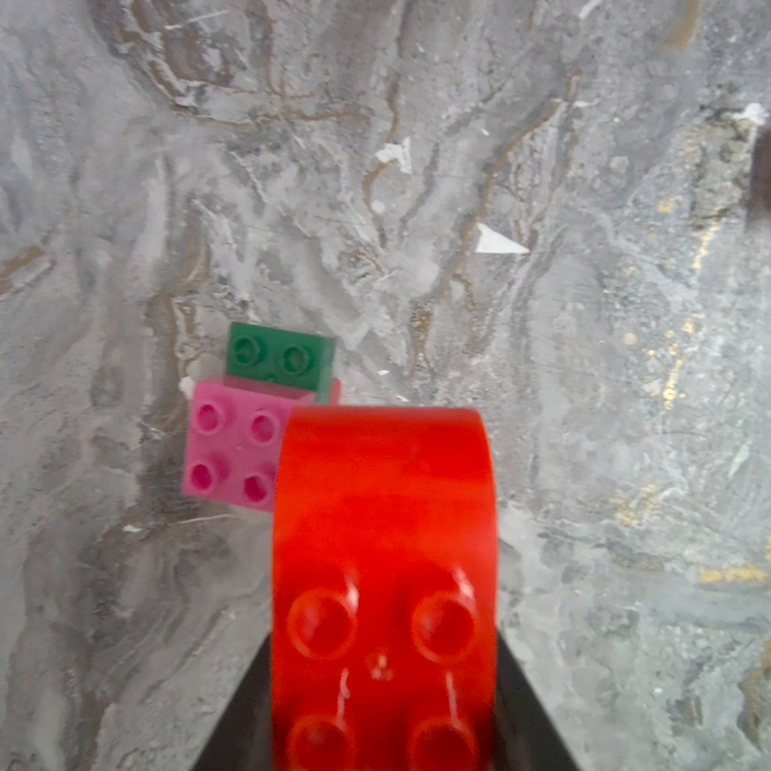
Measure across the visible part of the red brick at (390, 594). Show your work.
True size ~ 3.1 cm
Edge pixels: (272, 593), (496, 596)
Size in pixels = sqrt((496 - 272)**2 + (596 - 593)**2) = 224 px
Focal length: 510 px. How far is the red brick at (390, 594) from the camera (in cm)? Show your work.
Depth = focal length * true size / size in pixels = 510 * 3.1 / 224 = 7.1 cm
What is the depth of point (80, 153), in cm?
20.7
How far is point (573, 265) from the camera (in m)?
0.183
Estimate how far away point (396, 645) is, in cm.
6.9
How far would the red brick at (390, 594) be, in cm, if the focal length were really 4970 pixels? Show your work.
Depth = focal length * true size / size in pixels = 4970 * 3.1 / 224 = 68.8 cm
